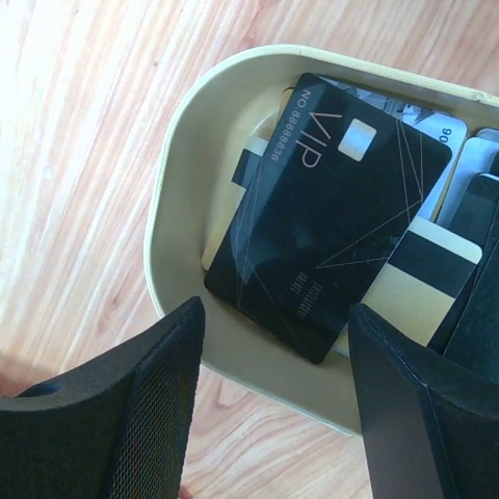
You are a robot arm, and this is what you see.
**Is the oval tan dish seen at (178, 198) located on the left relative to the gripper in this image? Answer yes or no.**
Yes

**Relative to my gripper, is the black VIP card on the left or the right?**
Right

